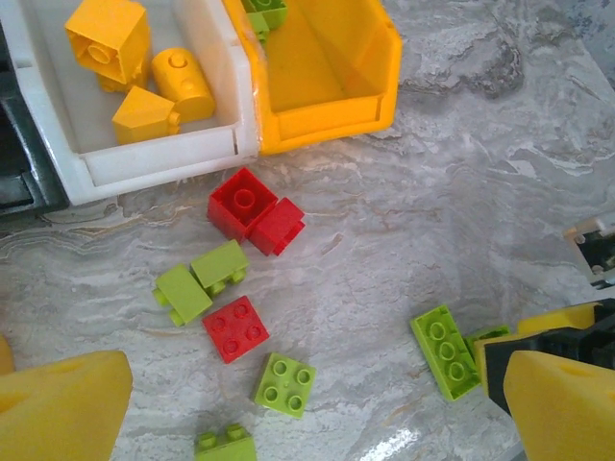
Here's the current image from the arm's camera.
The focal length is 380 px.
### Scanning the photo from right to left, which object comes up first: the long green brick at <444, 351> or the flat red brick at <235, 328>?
the long green brick

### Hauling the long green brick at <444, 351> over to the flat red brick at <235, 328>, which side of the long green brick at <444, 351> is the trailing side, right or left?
right

